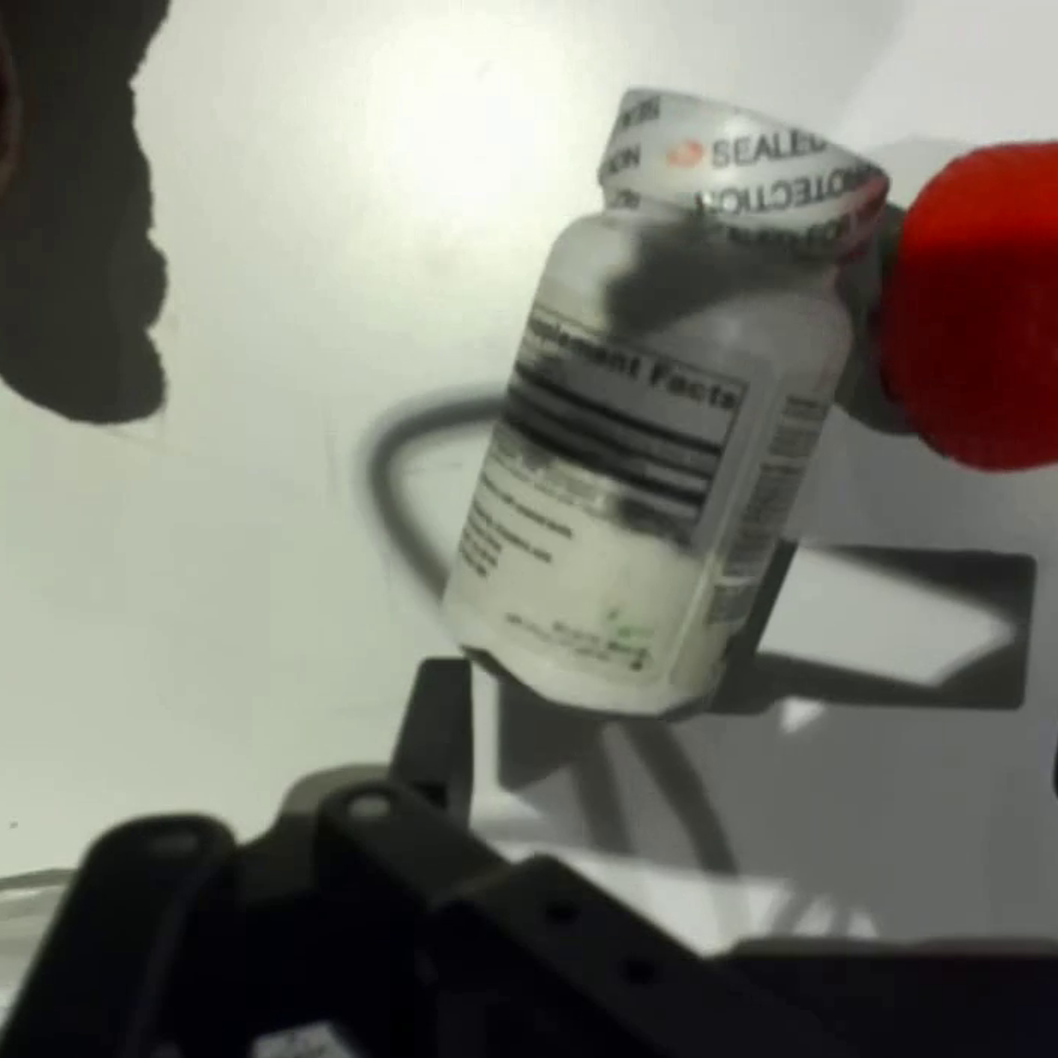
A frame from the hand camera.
Operator: What gripper opening do I need for the small lid?
Robot: 1.5cm
Operator: In this picture, how far from the camera is the small lid?
Robot: 14.1cm
Operator: Need the small lid's length.
Robot: 3.9cm
